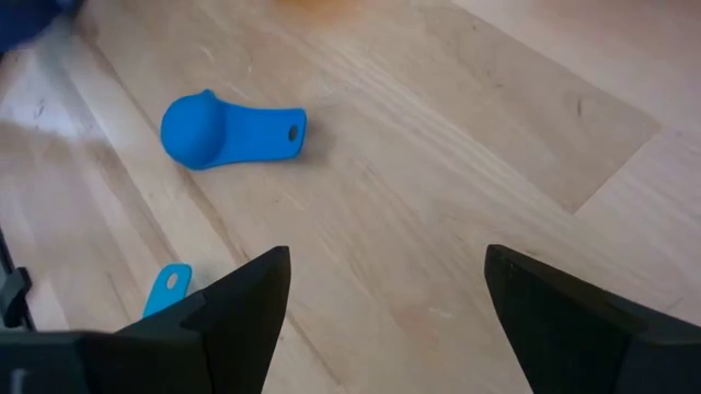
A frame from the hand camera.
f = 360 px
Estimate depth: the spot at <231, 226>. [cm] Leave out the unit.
23.4
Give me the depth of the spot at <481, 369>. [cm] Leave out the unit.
15.8
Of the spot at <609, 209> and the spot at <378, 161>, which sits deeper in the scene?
spot at <378, 161>
